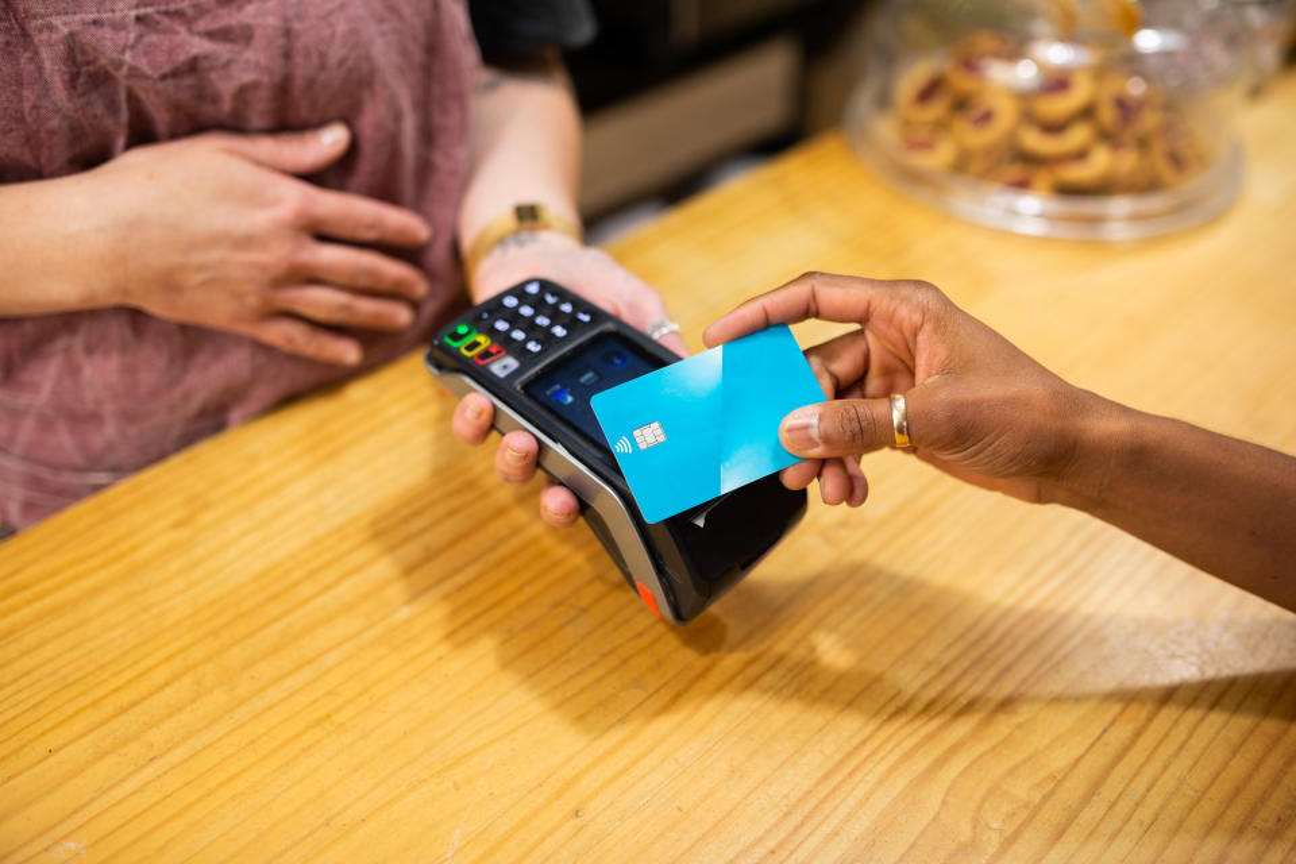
**Estimate the distance from the camera to the gold wristwatch at (512,227). (in centimeters) Leave out the unit.**
60.1

**Estimate the distance from the camera to the payment terminal at (554,407). (in centimeters) Leave out the unit.**
48.5

**Estimate the distance from the camera to the stack of cookie at (1042,122). (in centimeters) Leave out the unit.**
72.4

**Estimate the distance from the camera to the blue credit card at (706,421). (in centimeters) Leave out the unit.**
46.3

**Estimate the distance from the camera to the jam-filled cookie at (1055,139). (in centimeters) Leave out the unit.**
72.0

**Estimate the distance from the camera to the spot at (744,502). (in centimeters) Leave out the unit.**
46.4

**What's the distance from my viewpoint to the spot at (886,604) (centimeters)? Leave out the unit.**
50.8

**Camera-to-spot at (358,103) range (centimeters)? Leave out the unit.**
54.5

